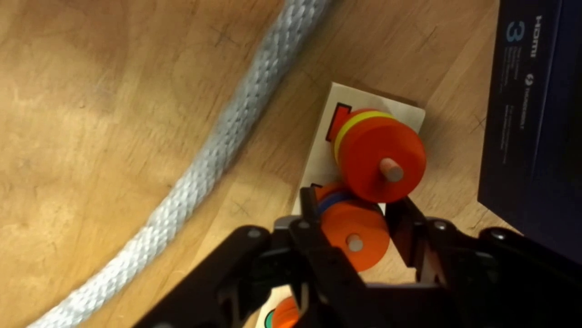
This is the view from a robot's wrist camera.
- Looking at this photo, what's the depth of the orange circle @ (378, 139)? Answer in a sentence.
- It's about 151 millimetres away.
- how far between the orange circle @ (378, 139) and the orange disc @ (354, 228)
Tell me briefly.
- Roughly 44 millimetres in a straight line.
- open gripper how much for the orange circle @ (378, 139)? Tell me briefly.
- Looks like 39 millimetres.
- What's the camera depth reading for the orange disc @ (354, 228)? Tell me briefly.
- Roughly 162 millimetres from the viewpoint.
